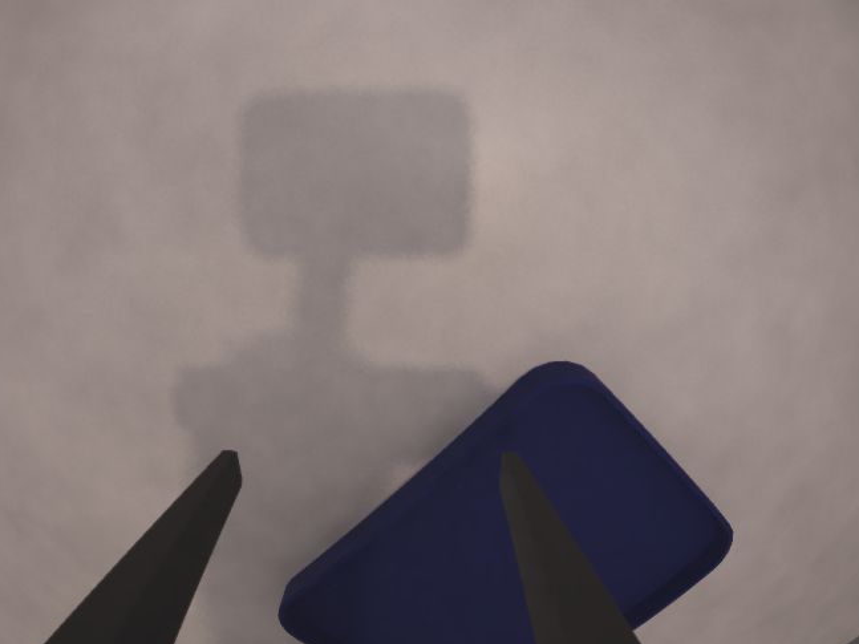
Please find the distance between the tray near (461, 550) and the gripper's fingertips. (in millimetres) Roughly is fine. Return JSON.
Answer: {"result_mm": 77}
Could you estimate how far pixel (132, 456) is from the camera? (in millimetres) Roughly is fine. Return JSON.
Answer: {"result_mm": 163}
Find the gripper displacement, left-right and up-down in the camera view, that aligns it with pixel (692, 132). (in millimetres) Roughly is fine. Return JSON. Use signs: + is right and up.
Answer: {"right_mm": 95, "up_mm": 83}
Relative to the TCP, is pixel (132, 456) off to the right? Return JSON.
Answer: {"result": false}
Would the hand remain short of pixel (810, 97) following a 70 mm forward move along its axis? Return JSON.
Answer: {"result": false}
